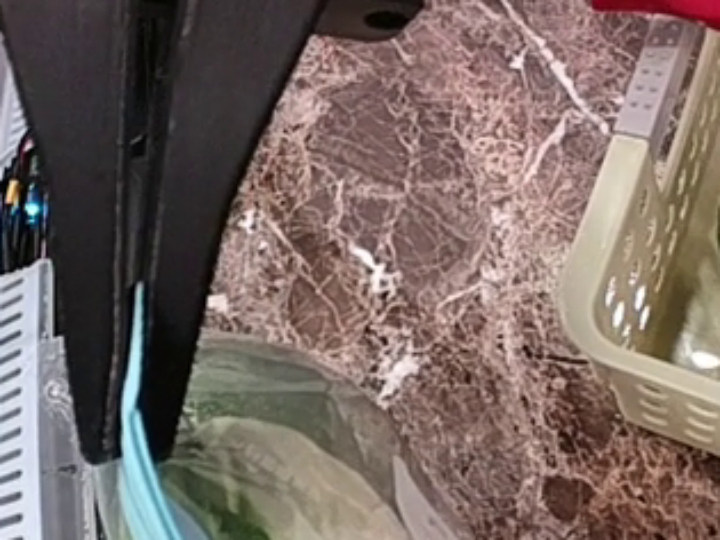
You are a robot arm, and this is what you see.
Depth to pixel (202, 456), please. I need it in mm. 108
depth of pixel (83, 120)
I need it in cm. 7.7
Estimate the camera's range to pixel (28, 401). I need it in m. 0.349
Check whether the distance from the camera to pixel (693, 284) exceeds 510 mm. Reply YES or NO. NO
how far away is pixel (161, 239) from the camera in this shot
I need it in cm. 8.3
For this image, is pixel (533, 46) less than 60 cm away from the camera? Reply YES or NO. YES
